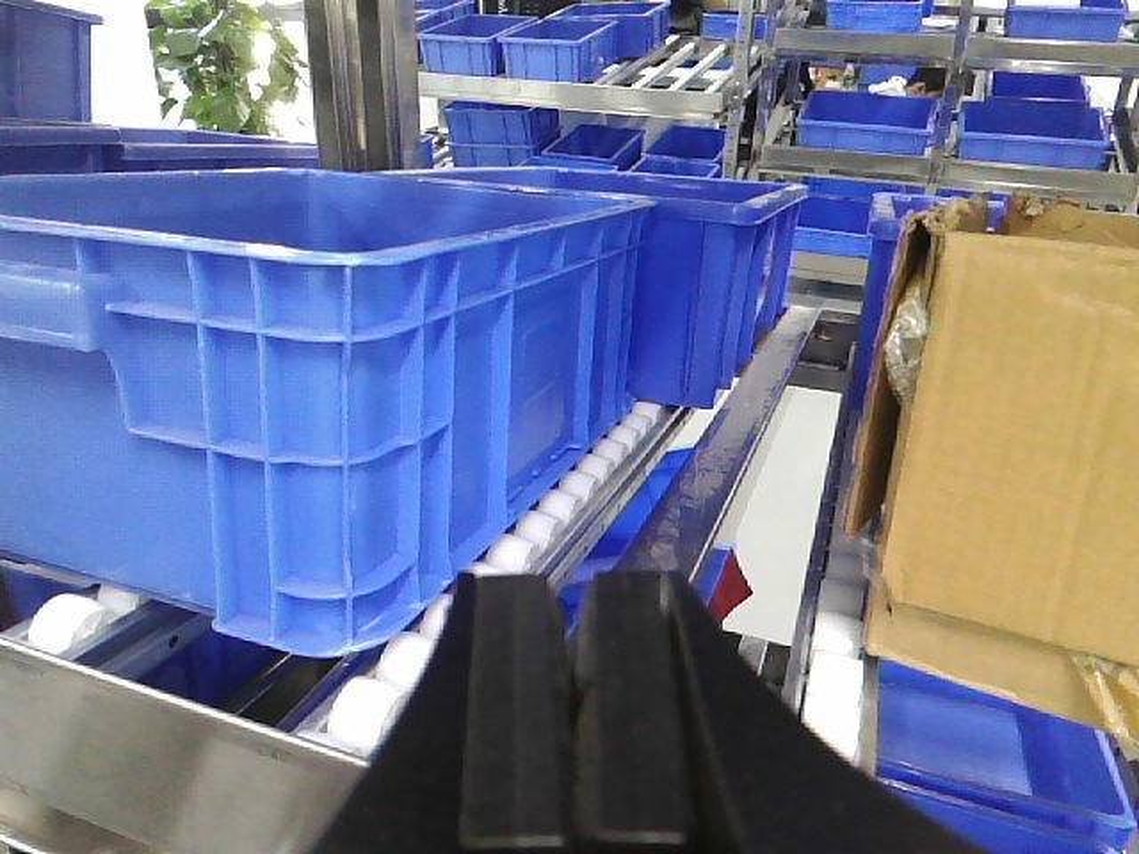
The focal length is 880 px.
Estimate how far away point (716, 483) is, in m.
0.525
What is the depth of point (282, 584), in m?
0.347
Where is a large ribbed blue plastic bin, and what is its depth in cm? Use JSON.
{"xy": [287, 399], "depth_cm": 33.1}
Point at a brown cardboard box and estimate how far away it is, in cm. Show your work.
Position in the image: (1002, 472)
Opposite edges: (993, 235), (993, 685)
Size in pixels = 685 - 235 = 450 px
True size: about 19.0 cm
Distance from the camera = focal length * true size / size in pixels = 880 * 19.0 / 450 = 37.2 cm
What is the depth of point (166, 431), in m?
0.351
